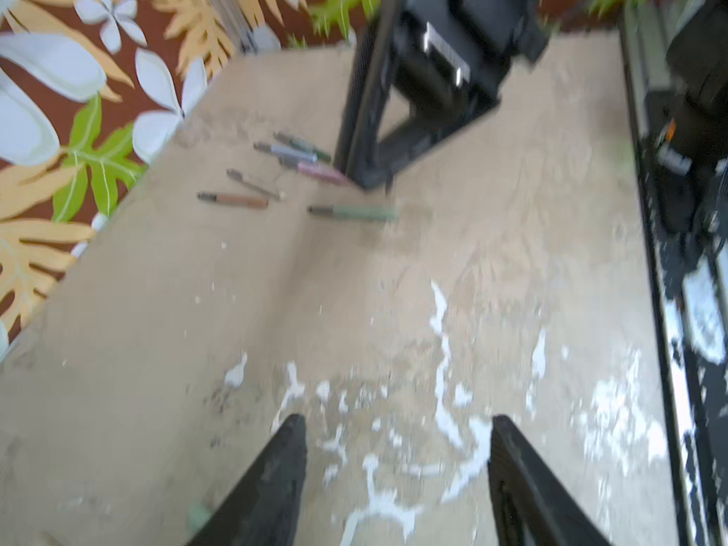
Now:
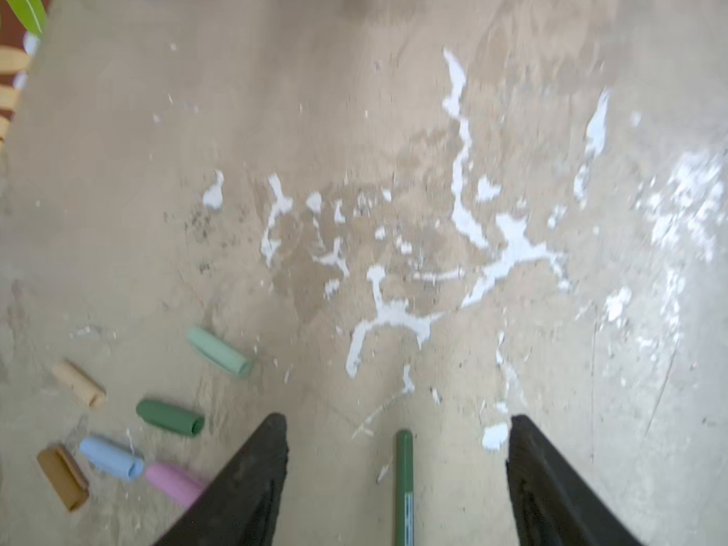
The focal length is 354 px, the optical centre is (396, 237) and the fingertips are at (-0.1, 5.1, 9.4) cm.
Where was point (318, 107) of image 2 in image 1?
[333, 310]
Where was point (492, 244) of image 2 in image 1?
[466, 444]
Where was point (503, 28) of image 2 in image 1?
[472, 273]
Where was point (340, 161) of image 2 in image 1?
[347, 357]
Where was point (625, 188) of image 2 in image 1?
[562, 406]
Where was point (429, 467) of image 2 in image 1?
out of view
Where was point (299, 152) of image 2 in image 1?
[315, 345]
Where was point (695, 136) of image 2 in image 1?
[606, 371]
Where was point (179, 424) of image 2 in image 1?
out of view
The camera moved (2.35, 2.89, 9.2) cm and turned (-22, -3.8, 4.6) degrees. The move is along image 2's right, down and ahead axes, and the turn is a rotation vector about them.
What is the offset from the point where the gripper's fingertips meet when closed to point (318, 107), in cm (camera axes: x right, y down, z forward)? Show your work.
Same point in image 1: (333, 310)
Lens distortion: small, but non-square pixels can throw off triangulation
Depth by eye ≈ 28.6 cm
Right of the camera ≈ -6.3 cm
Down from the camera ≈ -9.8 cm
From the fingertips = (right, down, depth) - fingertips = (-6.3, -9.8, 28.6) - (-0.1, 5.1, 9.4) = (-6.2, -14.9, 19.2) cm
If I closed now, would that point be between the fingertips? no
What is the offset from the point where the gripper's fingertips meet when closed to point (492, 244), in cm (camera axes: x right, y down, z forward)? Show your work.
Same point in image 1: (466, 444)
Lens distortion: small, but non-square pixels can throw off triangulation
Depth by eye ≈ 22.8 cm
Right of the camera = (x - centre x) * depth / focal length = (492 - 396) * 22.8 / 354 = 6.2 cm
Down from the camera = (y - centre y) * depth / focal length = (244 - 237) * 22.8 / 354 = 0.5 cm
From the fingertips = (right, down, depth) - fingertips = (6.2, 0.5, 22.8) - (-0.1, 5.1, 9.4) = (6.3, -4.6, 13.4) cm
If I closed now, would that point be between the fingertips? no
